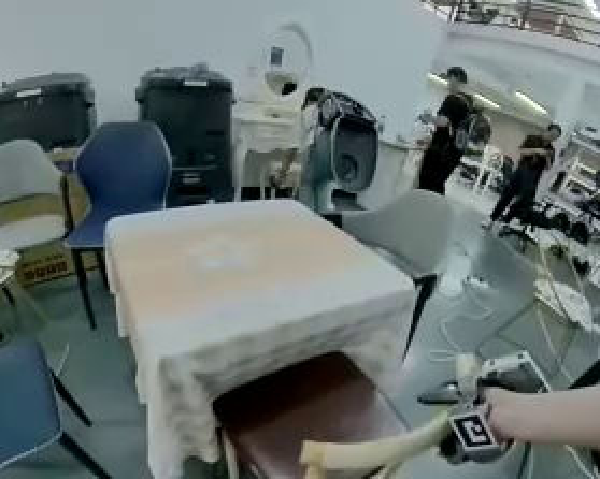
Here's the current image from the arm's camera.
**closer to camera: pixel column 308, row 280 or the chair at column 300, row 419?**
The chair at column 300, row 419

**Where along the depth axis is pixel column 224, row 74, counting from the camera? In centimeters, please.**
266 cm

**Kindly provide the distance between the table at column 226, row 273 and the chair at column 300, row 419. In centimeters, please.**
34 cm

**Estimate how far from the lens pixel column 502, row 329 is. In centimeters, please.**
184 cm

**I need to know which is nearer the camera, pixel column 261, row 155 or the table at column 226, row 273.**
The table at column 226, row 273

**Distance from camera to pixel column 272, row 91 minus distance to pixel column 334, row 323: what is it? In centimeters, please.**
223 cm

**how far away is pixel column 461, row 346 from the camera in this shot
In centimeters, please.**
163 cm

**I'd like to know the distance between pixel column 261, row 155 and pixel column 334, row 323. In centimeters, please.**
236 cm

